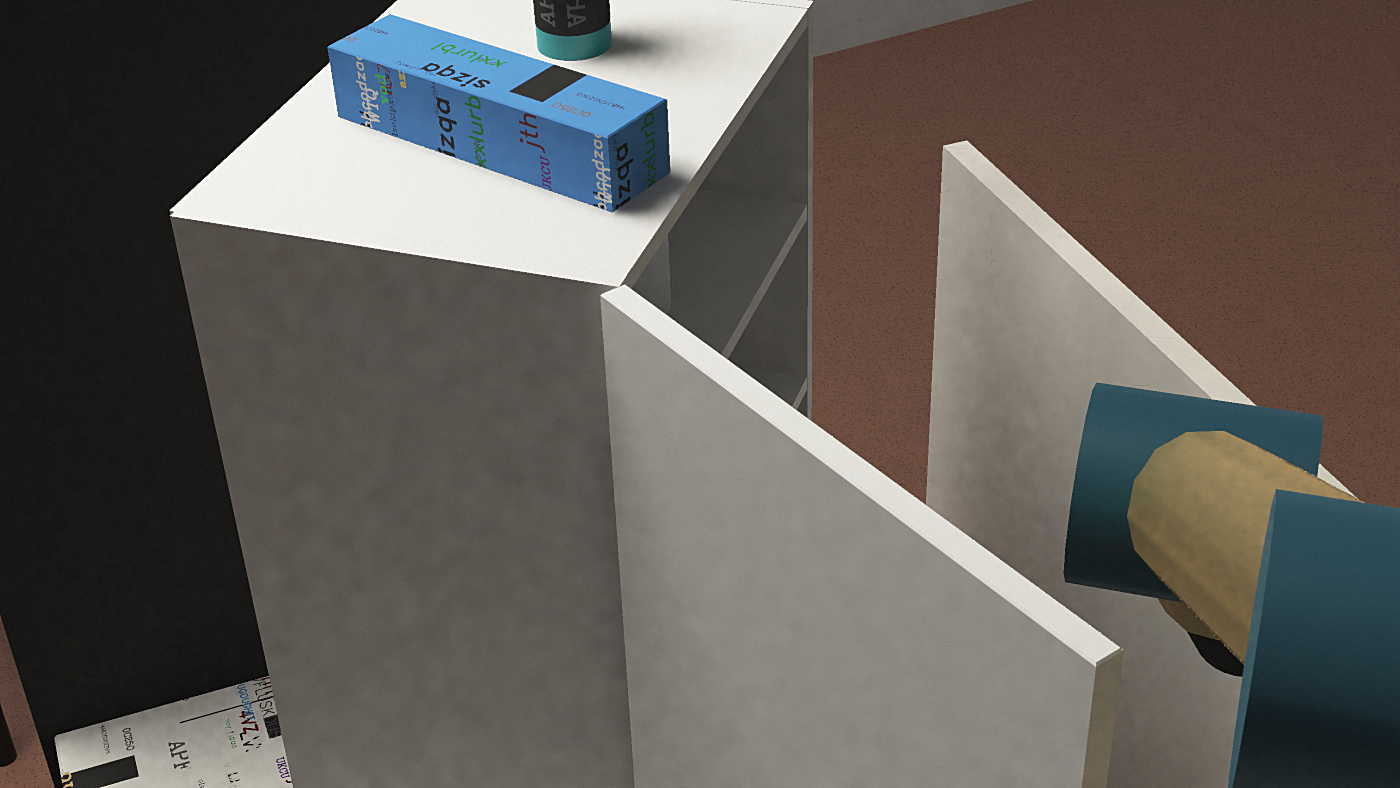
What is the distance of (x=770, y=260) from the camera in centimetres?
116.2

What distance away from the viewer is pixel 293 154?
101.3 cm

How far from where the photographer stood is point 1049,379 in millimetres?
1388

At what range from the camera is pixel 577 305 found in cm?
91.3

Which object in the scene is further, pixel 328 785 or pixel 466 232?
pixel 328 785

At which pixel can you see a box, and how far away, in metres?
(502, 111), 0.965 metres

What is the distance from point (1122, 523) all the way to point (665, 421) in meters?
0.22

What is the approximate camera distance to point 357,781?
117.3 cm

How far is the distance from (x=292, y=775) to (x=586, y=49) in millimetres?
473

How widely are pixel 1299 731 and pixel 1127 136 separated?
2.92 meters

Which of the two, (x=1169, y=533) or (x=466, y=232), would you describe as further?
(x=466, y=232)

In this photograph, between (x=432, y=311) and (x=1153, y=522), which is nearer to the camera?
(x=1153, y=522)

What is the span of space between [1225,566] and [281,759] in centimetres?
85.9

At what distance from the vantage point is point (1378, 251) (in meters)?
3.05

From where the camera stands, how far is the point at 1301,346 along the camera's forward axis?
284.3cm

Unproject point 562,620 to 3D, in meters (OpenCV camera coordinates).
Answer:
(-0.073, 0.120, 1.037)

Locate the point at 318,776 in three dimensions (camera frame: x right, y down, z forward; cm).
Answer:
(-23.0, 23.1, 118.3)

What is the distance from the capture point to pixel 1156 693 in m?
1.35
